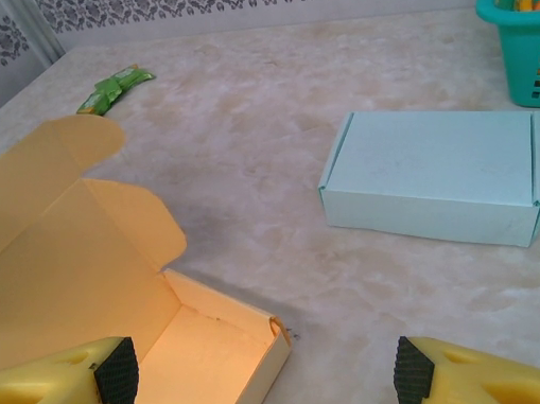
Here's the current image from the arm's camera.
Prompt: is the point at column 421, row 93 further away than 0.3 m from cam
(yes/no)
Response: yes

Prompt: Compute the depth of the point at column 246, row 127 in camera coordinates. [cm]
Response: 48.7

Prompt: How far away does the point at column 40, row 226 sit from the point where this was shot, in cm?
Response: 22.5

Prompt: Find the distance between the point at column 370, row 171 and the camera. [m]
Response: 0.327

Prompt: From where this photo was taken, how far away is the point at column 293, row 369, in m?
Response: 0.277

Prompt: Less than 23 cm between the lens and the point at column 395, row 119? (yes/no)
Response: no

